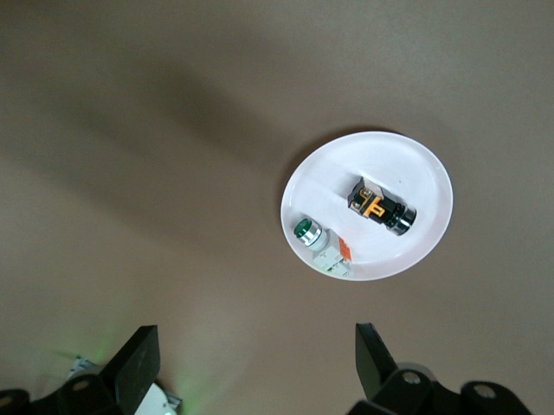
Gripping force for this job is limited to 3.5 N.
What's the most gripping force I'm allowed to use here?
The gripping force is limited to 3.5 N.
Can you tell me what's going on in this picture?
Two small objects, one mostly black and one mostly white, sit on a round white plate on a plain brownish surface, with dark gripper parts showing at the bottom edge.
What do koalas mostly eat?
Koalas mostly eat eucalyptus leaves.
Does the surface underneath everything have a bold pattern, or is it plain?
Plain, with soft shadows
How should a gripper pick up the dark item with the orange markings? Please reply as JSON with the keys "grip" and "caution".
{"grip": "close gently across the sides of its body", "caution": "avoid bumping the other item or tipping what it rests on"}
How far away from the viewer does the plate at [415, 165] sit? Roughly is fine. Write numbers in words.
Fourteen inches
